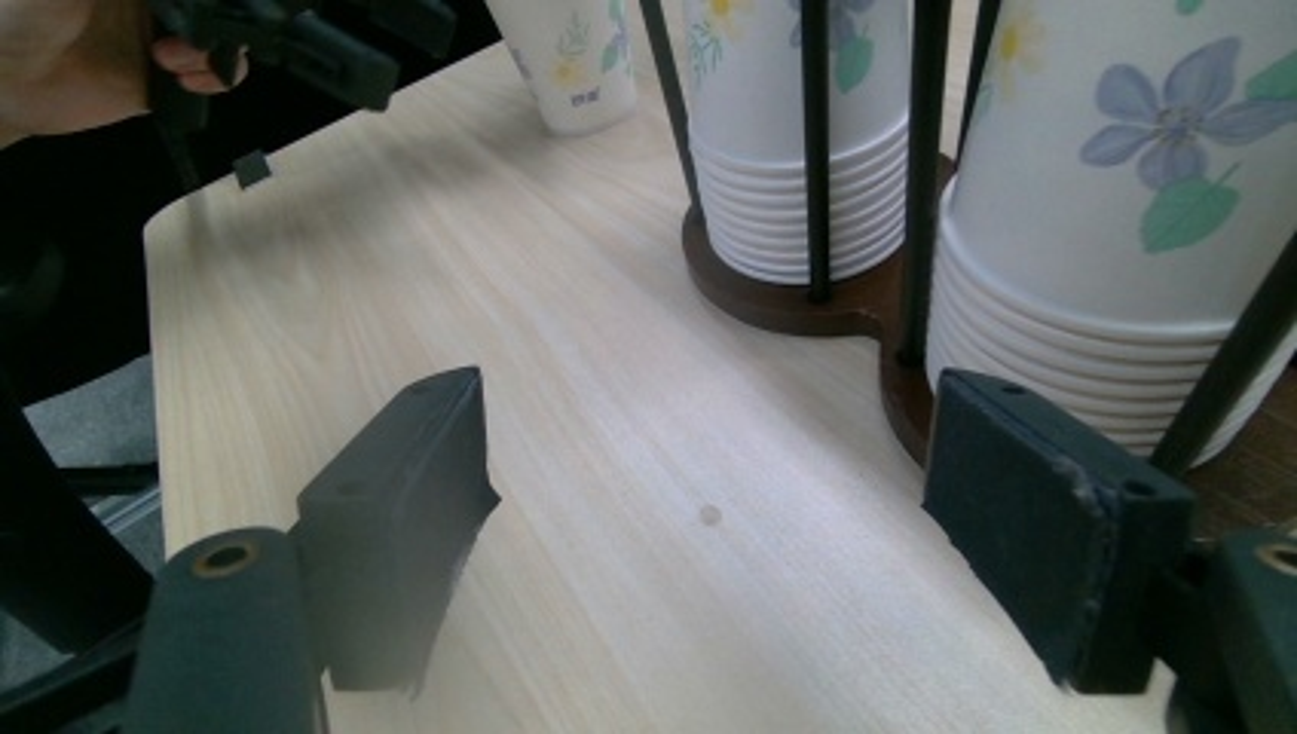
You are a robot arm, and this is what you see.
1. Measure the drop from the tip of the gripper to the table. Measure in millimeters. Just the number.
79
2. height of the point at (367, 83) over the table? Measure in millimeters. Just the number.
76
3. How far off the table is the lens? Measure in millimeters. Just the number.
166
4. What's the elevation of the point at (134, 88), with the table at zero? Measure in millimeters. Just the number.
83
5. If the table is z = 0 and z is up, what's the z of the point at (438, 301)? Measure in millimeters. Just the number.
0
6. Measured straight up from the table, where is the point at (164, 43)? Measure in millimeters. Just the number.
99
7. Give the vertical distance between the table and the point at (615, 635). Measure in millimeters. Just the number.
0
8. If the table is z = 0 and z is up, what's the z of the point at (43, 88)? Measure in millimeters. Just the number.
98
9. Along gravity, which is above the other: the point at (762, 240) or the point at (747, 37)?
point at (747, 37)
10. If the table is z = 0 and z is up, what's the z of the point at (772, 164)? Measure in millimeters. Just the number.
58
